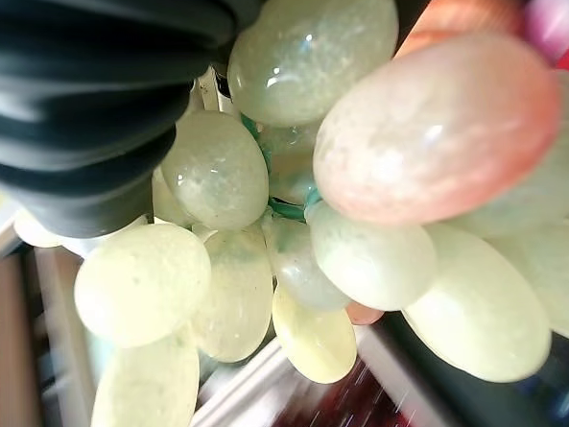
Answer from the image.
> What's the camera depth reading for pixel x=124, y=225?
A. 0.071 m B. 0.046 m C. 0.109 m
A. 0.071 m
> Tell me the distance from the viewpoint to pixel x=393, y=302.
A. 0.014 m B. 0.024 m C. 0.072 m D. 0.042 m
C. 0.072 m
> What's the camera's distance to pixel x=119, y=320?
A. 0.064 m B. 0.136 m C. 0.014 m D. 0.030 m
A. 0.064 m
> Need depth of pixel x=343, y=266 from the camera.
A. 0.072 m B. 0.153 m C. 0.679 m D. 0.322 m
A. 0.072 m
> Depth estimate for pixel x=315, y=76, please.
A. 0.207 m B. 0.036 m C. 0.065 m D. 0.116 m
C. 0.065 m
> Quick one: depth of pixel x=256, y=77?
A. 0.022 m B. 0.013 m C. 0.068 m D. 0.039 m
C. 0.068 m
